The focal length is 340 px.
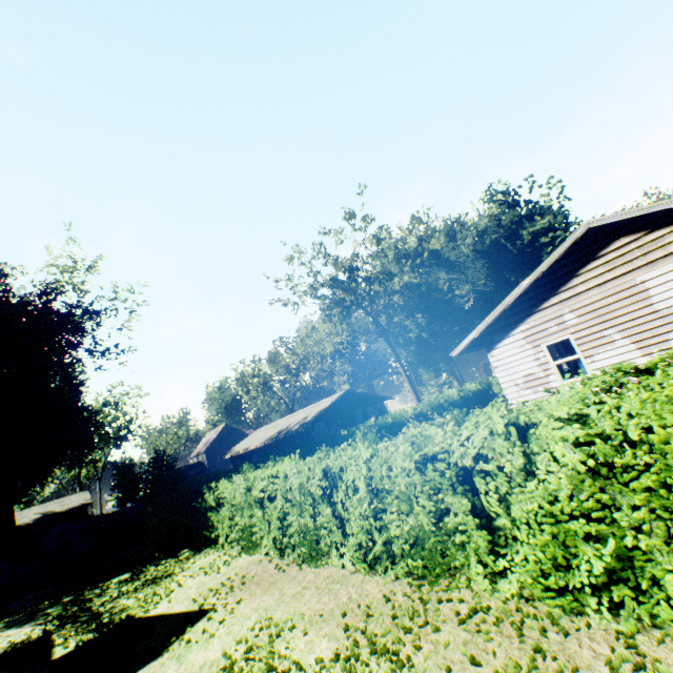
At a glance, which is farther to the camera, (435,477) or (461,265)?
(461,265)

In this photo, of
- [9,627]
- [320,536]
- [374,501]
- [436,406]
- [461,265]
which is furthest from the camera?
[461,265]

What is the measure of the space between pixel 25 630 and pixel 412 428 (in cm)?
1296

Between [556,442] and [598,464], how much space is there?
0.44 meters

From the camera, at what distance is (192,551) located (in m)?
13.5

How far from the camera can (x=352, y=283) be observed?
3850cm

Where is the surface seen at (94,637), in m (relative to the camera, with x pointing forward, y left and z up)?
(8.02, 5.77, -7.18)

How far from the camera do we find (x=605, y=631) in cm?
353

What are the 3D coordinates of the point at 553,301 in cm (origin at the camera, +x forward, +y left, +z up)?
(1231, -795, 129)

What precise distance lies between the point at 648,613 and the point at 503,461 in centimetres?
182

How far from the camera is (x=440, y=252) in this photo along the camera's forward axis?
65.6 m

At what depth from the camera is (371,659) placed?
14.0 feet

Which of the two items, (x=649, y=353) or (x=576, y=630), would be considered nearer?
(x=576, y=630)

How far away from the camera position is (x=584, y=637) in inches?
139

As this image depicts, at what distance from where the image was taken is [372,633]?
183 inches

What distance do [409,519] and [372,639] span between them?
1839 millimetres

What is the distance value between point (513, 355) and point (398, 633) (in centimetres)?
1140

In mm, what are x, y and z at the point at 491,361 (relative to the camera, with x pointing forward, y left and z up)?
(14195, -6543, -1042)

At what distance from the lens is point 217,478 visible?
16328mm

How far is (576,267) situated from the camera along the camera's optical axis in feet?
38.4

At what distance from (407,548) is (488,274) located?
64.5 meters

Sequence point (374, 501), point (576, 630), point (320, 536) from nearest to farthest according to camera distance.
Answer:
point (576, 630) < point (374, 501) < point (320, 536)

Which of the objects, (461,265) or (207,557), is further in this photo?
(461,265)
